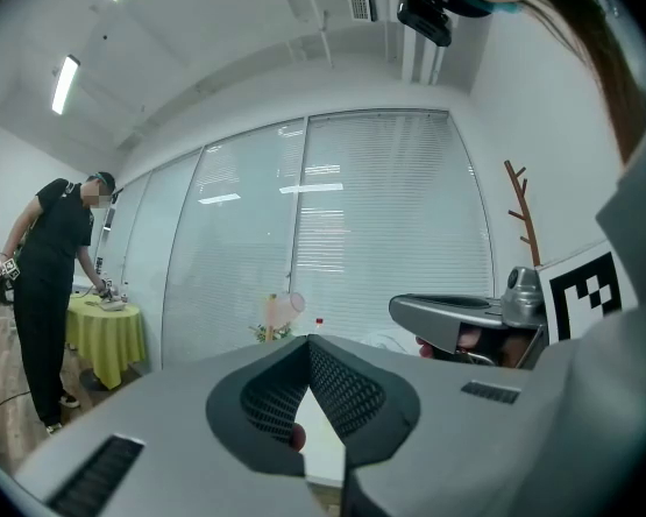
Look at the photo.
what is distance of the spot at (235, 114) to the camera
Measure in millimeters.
1225 mm
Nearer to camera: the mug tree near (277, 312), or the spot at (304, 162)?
the mug tree near (277, 312)
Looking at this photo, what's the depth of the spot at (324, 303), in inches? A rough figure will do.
34 in
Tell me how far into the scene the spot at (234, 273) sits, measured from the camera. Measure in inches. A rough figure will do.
39 in
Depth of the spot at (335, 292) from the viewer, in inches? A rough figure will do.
34 in
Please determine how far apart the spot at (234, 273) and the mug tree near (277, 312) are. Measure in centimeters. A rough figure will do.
68 cm
